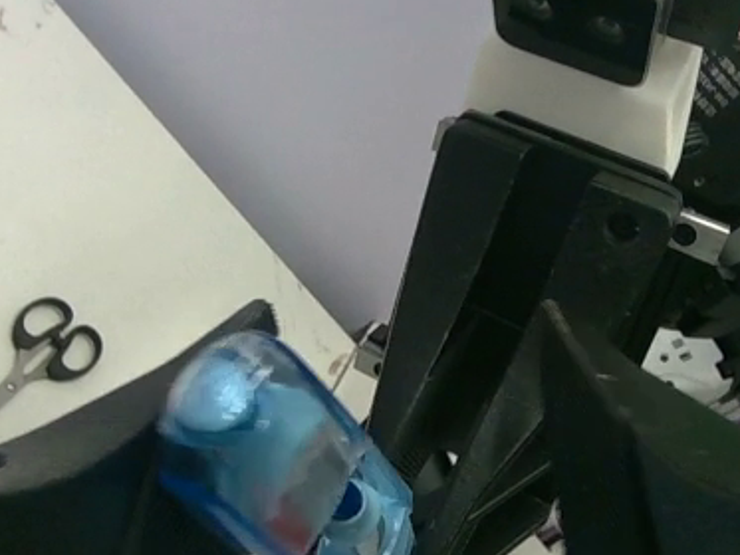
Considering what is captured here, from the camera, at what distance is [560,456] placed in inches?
5.05

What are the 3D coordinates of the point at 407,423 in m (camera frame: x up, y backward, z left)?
(-0.034, -0.183, -0.009)

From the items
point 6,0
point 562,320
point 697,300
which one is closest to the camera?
point 562,320

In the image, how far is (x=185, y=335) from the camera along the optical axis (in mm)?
638

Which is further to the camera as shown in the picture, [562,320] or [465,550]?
[465,550]

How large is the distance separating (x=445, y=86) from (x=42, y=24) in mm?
379

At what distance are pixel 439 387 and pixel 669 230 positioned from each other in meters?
0.07

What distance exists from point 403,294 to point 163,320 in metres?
0.47

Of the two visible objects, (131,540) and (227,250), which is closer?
(131,540)

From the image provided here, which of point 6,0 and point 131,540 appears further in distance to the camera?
point 6,0

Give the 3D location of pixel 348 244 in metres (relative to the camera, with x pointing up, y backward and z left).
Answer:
(0.035, -0.826, 0.022)

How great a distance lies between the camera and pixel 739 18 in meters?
0.16

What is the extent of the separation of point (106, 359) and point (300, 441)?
19.15 inches

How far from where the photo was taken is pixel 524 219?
19.0 centimetres

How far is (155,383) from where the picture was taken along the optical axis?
0.11m

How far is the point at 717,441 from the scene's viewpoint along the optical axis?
8.1cm

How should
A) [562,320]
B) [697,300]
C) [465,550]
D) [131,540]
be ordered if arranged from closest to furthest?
[131,540] → [562,320] → [465,550] → [697,300]

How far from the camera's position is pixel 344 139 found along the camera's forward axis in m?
0.78

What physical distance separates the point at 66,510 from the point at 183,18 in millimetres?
775

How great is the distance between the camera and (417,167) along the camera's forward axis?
30.45 inches

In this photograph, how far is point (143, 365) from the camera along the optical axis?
1.926ft

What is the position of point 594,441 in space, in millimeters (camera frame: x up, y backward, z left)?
(-22, -102, -30)

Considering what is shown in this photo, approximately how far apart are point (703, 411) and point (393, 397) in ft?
0.32
